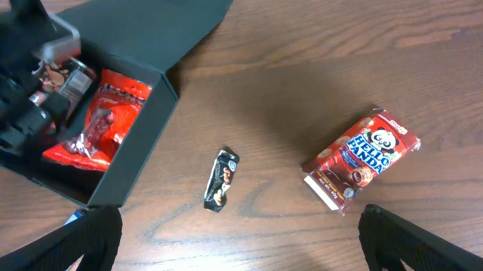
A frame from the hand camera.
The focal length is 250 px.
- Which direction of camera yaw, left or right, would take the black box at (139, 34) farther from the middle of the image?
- Right.
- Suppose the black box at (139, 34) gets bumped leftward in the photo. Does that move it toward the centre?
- No.
